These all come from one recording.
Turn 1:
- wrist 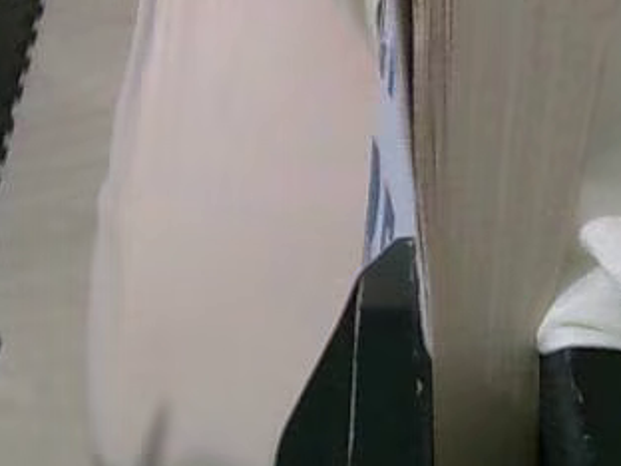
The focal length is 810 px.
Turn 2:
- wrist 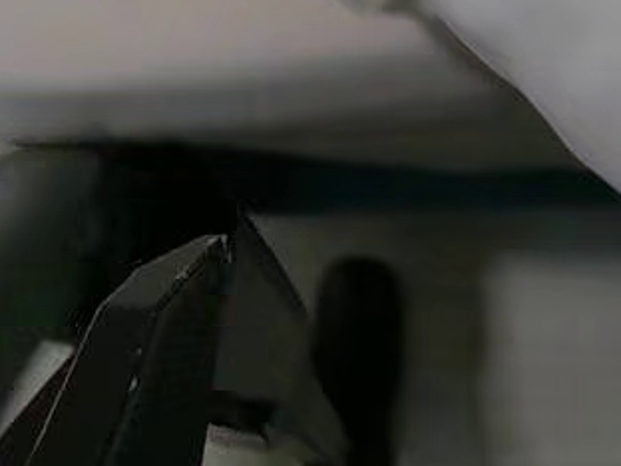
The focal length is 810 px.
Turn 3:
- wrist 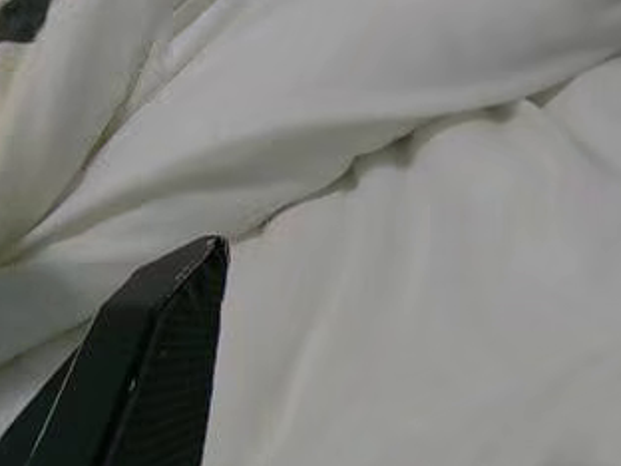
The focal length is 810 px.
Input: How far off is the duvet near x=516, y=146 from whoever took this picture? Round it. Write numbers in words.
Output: thirty-six centimetres
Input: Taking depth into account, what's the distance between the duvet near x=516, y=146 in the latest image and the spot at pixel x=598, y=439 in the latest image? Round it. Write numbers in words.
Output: fifteen centimetres
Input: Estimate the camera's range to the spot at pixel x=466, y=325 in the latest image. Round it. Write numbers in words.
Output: thirty-three centimetres
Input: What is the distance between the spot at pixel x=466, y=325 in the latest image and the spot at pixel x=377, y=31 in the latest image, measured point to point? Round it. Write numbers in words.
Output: thirteen centimetres
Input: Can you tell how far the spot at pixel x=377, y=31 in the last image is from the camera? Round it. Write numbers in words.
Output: thirty-five centimetres
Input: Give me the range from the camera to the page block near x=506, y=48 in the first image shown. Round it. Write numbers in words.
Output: seven centimetres
